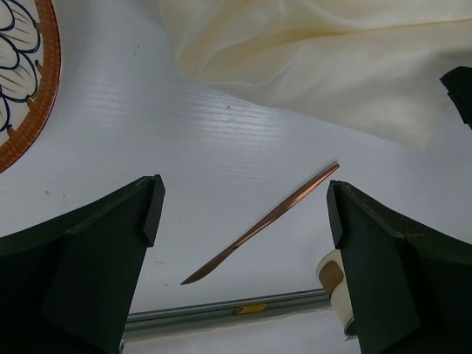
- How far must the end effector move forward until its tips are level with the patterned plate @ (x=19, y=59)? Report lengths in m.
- 0.065 metres
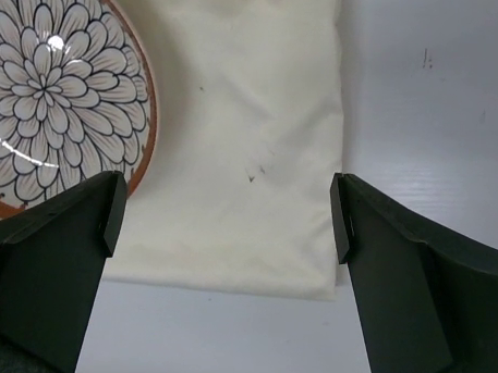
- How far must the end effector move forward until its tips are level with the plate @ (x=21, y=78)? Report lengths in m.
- 0.152 metres
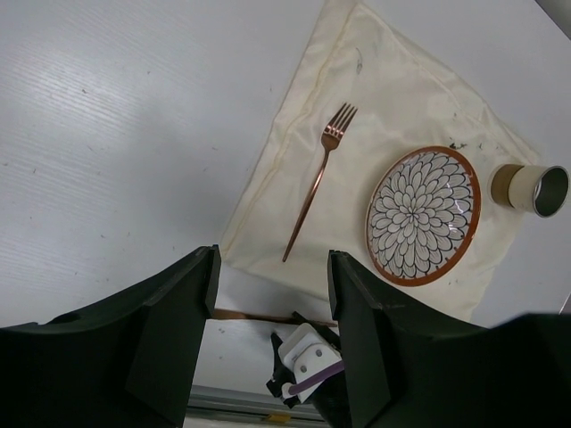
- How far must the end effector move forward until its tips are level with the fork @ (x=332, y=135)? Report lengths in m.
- 0.275 metres
